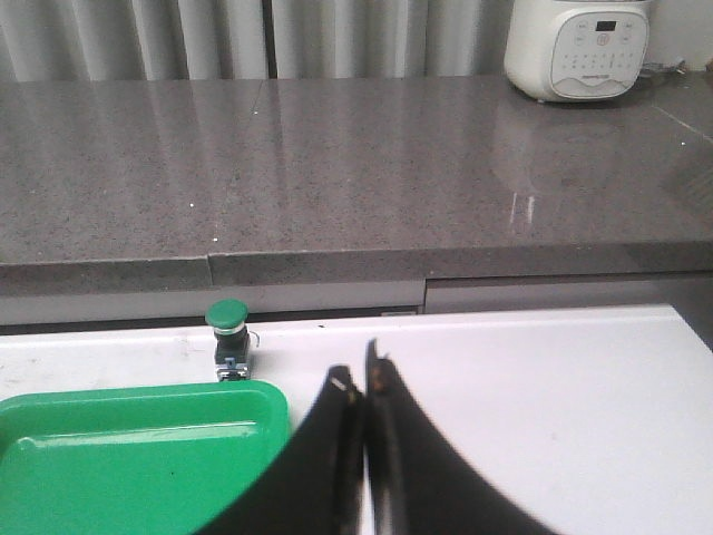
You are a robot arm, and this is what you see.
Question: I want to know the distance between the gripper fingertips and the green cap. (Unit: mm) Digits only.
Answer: 411

